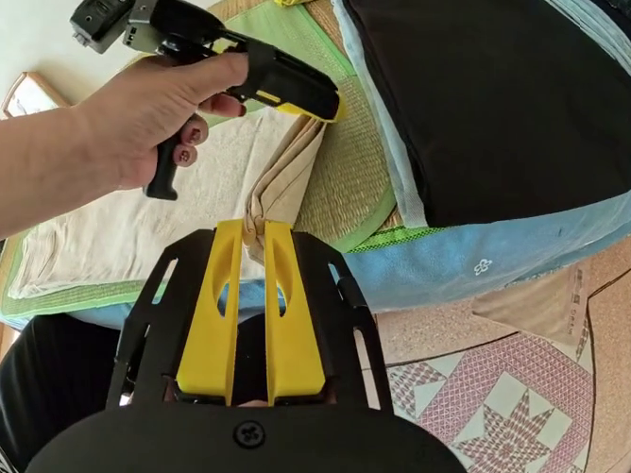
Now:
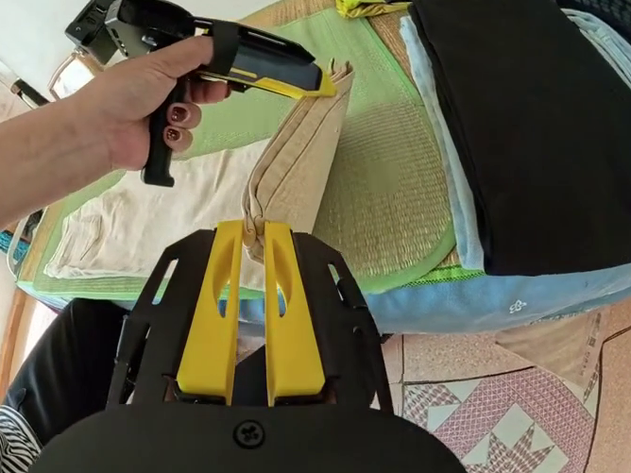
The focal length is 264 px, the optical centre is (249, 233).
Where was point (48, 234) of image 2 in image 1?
[11, 256]
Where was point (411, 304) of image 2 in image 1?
[360, 277]
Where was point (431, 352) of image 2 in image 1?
[407, 332]
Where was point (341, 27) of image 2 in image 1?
[278, 16]
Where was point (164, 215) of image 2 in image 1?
[110, 221]
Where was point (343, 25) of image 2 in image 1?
[280, 14]
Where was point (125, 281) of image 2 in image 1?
[78, 291]
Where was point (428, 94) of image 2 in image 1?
[358, 63]
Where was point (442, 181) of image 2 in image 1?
[378, 144]
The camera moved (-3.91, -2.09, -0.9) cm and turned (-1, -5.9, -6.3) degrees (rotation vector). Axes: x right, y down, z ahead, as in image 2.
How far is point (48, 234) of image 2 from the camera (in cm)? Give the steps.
Same point in image 1: (11, 256)
Lens distortion: too large to triangulate
Depth ≈ 80.9 cm
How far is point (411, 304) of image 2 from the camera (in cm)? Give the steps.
Same point in image 1: (360, 277)
Lens distortion: too large to triangulate
Depth ≈ 22.2 cm
